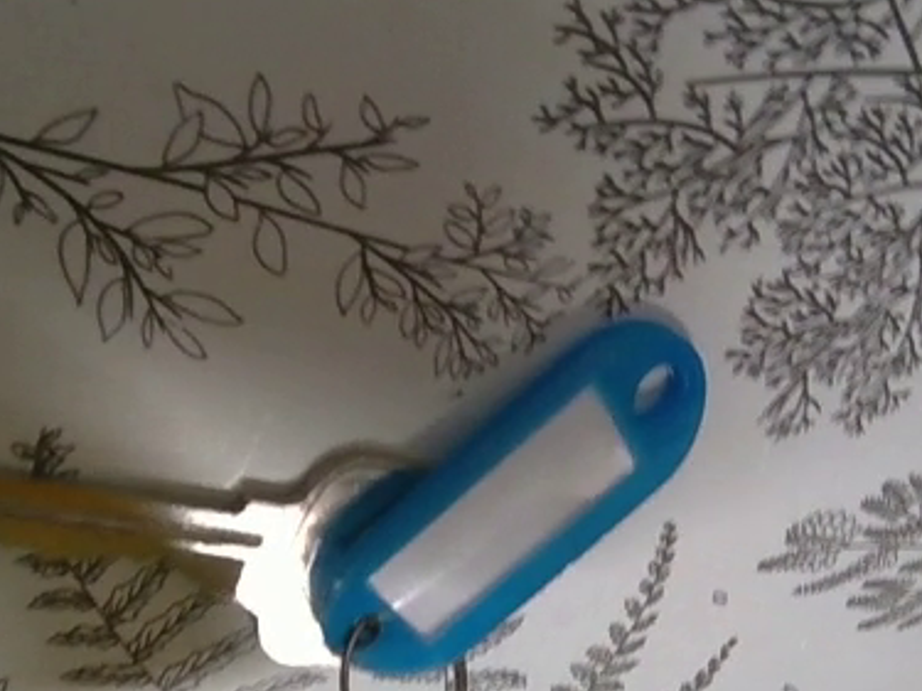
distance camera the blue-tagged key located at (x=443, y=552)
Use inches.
3.9 in
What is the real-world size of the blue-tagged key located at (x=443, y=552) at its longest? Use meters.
0.049 m
